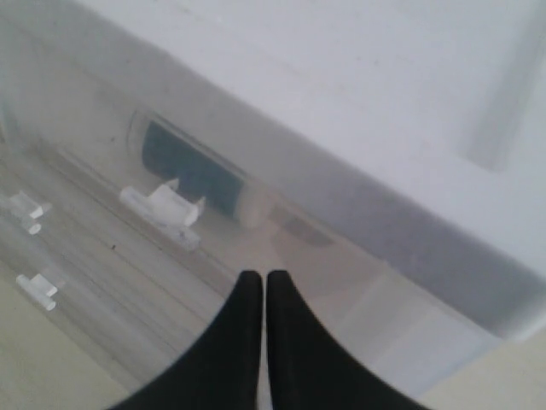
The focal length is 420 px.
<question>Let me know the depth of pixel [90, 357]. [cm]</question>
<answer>Approximately 24.8 cm</answer>
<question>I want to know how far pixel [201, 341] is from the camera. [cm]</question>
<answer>Approximately 8.0 cm</answer>
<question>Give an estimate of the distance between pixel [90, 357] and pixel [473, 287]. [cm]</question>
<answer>Approximately 24.0 cm</answer>
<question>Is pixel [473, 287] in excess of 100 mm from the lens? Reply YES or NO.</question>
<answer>NO</answer>
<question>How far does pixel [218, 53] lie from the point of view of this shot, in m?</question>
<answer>Approximately 0.090 m</answer>
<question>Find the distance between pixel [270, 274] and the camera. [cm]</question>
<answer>Approximately 11.3 cm</answer>
